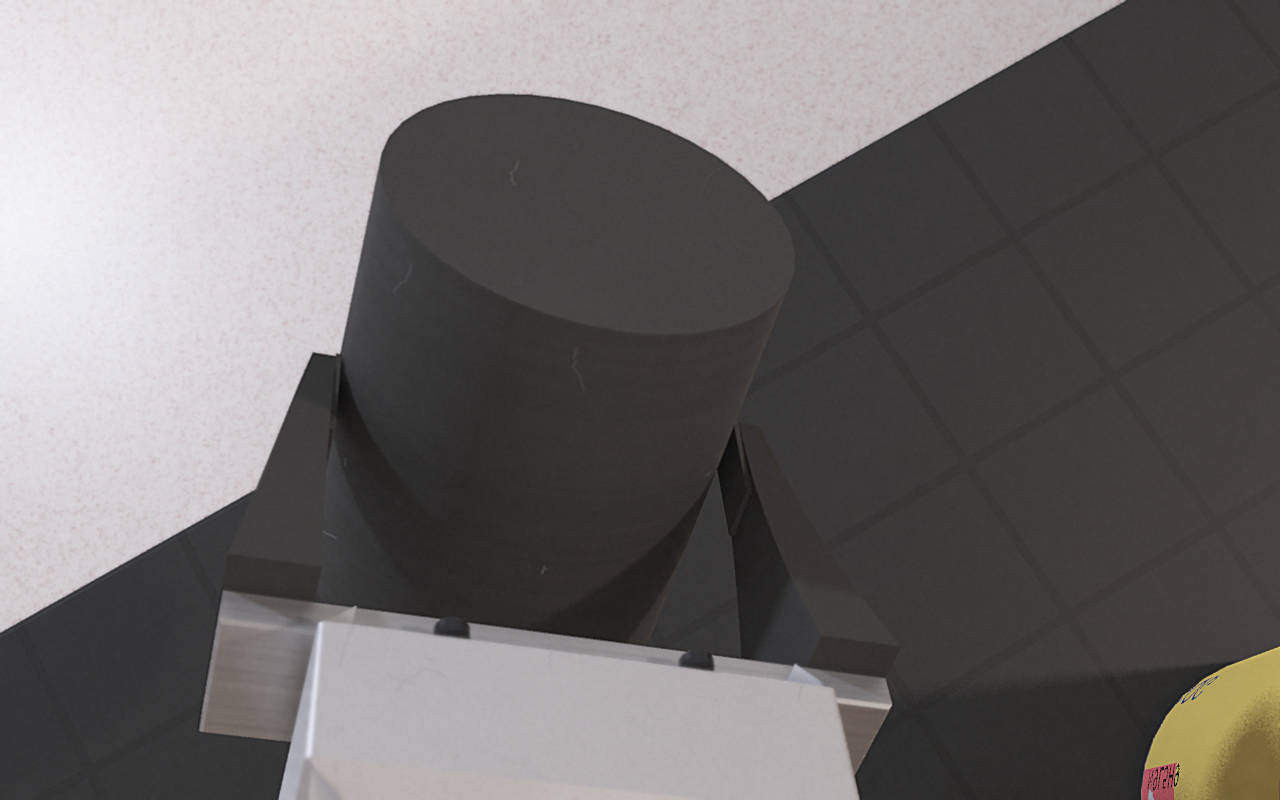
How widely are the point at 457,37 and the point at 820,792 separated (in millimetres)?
1093

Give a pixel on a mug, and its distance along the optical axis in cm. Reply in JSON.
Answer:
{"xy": [542, 365], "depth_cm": 24.5}

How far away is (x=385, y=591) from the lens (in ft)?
0.916

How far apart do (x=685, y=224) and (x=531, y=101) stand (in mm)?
40

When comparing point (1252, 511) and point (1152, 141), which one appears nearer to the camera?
point (1252, 511)

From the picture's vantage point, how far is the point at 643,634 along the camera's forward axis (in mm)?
300

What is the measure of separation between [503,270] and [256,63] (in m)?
1.054

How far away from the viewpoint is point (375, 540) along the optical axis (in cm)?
27.6

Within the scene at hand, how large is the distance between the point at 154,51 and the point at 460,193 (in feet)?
3.490

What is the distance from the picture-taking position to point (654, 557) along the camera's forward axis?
281mm

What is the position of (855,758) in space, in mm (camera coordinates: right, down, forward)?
(31, 52, 243)

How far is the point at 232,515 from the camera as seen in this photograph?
0.419 meters

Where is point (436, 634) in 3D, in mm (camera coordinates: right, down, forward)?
(-27, 31, 221)

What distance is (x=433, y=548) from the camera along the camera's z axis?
10.61 inches

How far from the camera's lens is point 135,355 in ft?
3.865

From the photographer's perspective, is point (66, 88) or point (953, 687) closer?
point (953, 687)

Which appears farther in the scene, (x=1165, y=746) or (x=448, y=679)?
(x=1165, y=746)

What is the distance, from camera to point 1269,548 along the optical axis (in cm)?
41.4
